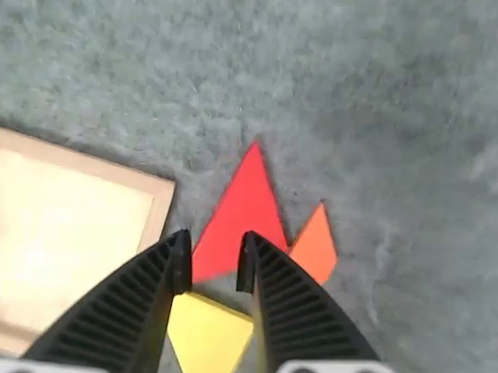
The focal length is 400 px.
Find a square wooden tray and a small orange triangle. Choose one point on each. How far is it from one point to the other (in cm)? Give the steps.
Square wooden tray: at (38, 218), depth: about 23.1 cm
Small orange triangle: at (314, 252), depth: about 23.3 cm
Difference across the image: about 16.1 cm
Depth difference = 23.3 - 23.1 = 0.2 cm
Straight-line distance = sqrt(difference across the image^2 + depth difference^2) = sqrt(16.1^2 + 0.2^2) = 16.1 cm
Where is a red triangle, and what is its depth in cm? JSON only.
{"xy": [246, 207], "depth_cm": 23.1}
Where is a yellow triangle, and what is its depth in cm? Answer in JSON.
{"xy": [209, 333], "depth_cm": 23.3}
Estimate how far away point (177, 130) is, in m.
0.23
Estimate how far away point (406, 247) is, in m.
0.24
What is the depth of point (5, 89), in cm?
23.0
